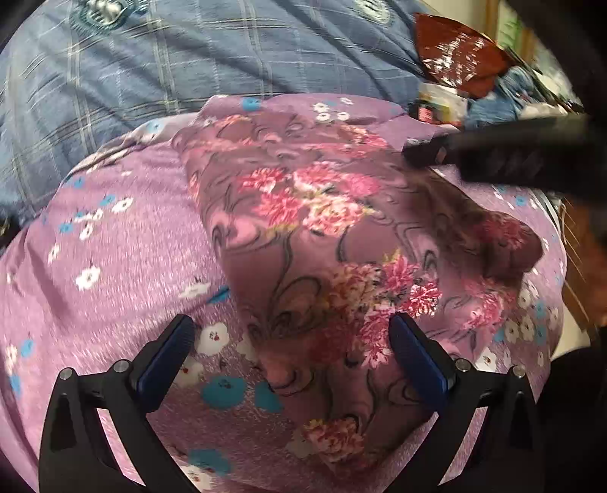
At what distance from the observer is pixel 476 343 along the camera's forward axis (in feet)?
0.279

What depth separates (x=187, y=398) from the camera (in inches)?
3.47

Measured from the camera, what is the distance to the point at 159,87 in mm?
229

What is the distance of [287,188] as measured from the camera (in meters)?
0.126

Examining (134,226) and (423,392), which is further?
(134,226)

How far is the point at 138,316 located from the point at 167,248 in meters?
0.055

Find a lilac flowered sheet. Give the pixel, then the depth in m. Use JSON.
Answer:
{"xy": [114, 243], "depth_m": 0.153}

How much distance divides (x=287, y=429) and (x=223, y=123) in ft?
0.822

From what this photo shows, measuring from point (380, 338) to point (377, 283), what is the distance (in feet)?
0.080

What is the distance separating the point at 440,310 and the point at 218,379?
0.114 meters

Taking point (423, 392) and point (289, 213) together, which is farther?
point (289, 213)

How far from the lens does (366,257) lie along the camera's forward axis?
104 millimetres

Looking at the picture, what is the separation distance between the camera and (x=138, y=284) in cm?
12.8

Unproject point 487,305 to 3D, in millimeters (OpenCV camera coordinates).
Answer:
(114, 33, 97)

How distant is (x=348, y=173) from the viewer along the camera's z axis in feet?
0.456

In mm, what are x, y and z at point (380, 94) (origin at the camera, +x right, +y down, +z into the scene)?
(194, -334, 403)

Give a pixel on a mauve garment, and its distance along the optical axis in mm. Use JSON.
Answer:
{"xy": [304, 212], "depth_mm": 119}

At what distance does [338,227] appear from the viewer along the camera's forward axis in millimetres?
114

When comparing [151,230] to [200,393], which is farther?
[151,230]
